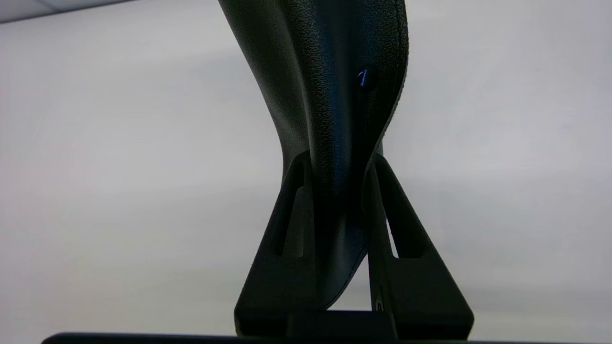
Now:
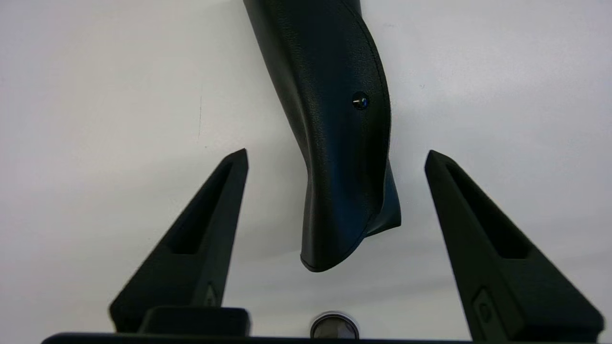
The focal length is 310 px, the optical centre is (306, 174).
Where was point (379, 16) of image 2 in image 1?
[524, 58]
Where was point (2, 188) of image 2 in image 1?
[154, 160]
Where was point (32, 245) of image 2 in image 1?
[165, 214]
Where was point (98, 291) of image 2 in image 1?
[212, 267]
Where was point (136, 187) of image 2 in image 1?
[270, 177]
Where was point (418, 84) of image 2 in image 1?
[557, 122]
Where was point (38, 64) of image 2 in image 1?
[210, 63]
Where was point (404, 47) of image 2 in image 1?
[546, 87]
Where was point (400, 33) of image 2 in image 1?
[543, 75]
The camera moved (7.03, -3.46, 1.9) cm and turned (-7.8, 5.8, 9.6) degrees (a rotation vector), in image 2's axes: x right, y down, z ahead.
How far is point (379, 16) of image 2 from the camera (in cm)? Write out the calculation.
Same point in image 1: (524, 58)
Lens distortion: small
Corrected for the turn = (524, 58) rotated by (7.8, -5.8, -9.6) degrees = (468, -17)
Shift in x = 468 - 379 = 89 px
Pixels from centre = 468 - 306 = 162 px
Depth = (focal length * move right - pixels from centre * move ahead) / shift = (310 * 7.03 - 162 * 1.9) / 89 = (2179.3 - 307.8) / 89 = 1871.5 / 89 = 21.0 cm
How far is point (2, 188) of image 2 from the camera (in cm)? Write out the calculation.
Same point in image 1: (154, 160)
Lens distortion: small
Corrected for the turn = (154, 160) rotated by (7.8, -5.8, -9.6) degrees = (107, 146)
Shift in x = 107 - 2 = 105 px
Pixels from centre = 107 - 306 = -199 px
Depth = (focal length * move right - pixels from centre * move ahead) / shift = (310 * 7.03 - (-199) * 1.9) / 105 = (2179.3 - (-378.1)) / 105 = 2557.4 / 105 = 24.4 cm
